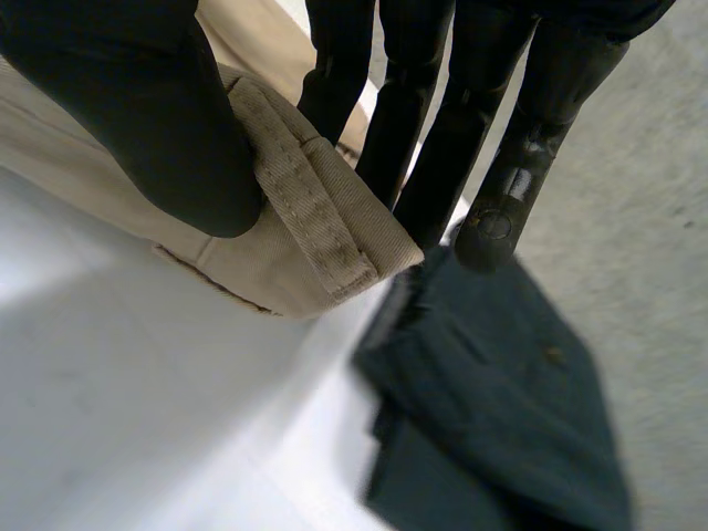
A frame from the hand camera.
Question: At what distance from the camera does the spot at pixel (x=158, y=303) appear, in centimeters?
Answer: 19.1 cm or so.

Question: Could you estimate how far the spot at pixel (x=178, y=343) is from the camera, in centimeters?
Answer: Around 18.8 cm.

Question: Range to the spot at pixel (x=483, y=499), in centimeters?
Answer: I'd estimate 22.9 cm.

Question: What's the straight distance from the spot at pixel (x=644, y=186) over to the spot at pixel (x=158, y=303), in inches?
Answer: Somewhere around 23.8 in.

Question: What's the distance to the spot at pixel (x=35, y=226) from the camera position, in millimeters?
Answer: Close to 171 mm.

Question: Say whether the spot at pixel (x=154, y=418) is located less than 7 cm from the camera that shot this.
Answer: No.

